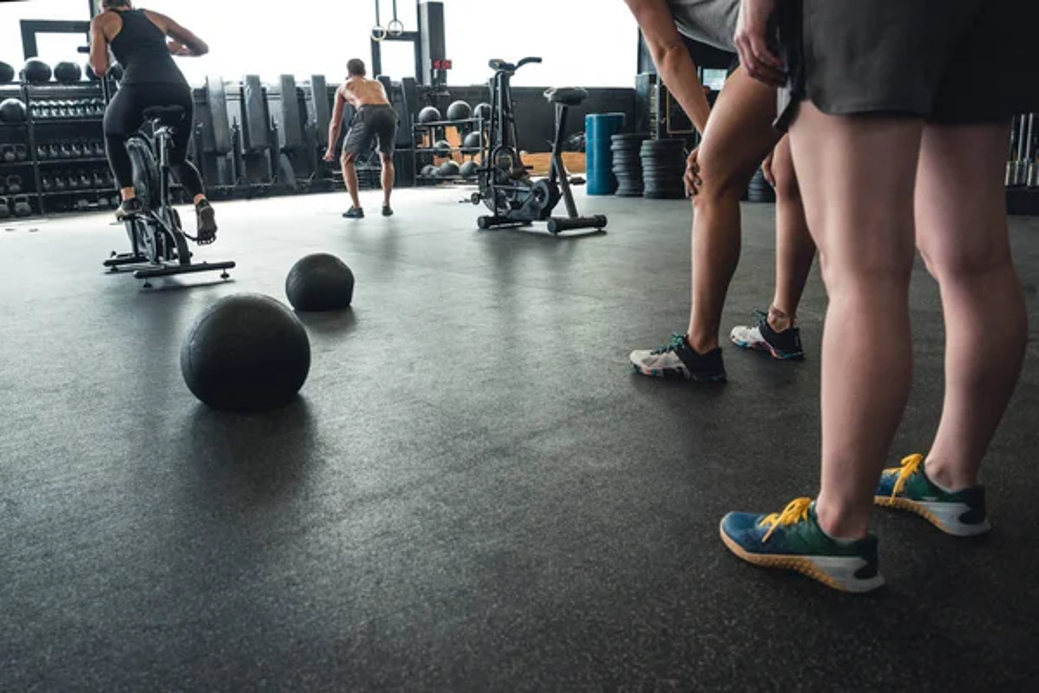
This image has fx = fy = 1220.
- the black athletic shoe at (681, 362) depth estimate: 126.6 inches
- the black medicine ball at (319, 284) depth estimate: 170.2 inches
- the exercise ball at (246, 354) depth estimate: 119.5 inches
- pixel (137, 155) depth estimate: 215.9 inches
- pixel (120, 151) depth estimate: 215.7 inches
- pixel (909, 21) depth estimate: 76.7 inches
